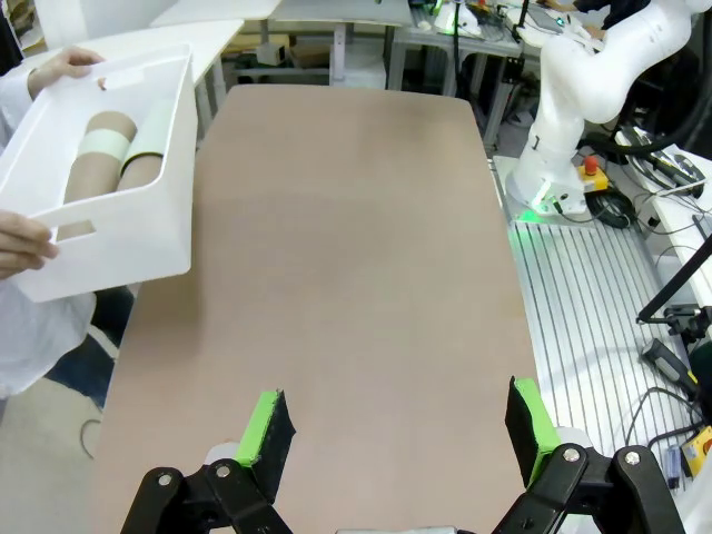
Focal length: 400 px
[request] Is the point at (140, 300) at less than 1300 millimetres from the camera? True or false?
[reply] true
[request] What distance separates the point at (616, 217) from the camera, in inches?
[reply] The point at (616, 217) sits about 36.4 inches away.
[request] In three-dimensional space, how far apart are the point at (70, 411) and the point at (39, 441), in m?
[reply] Around 0.211 metres.
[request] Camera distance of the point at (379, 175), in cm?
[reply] 74.7 centimetres or so.
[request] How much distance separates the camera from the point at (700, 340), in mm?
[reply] Close to 684 millimetres.
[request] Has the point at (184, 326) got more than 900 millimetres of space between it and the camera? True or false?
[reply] false
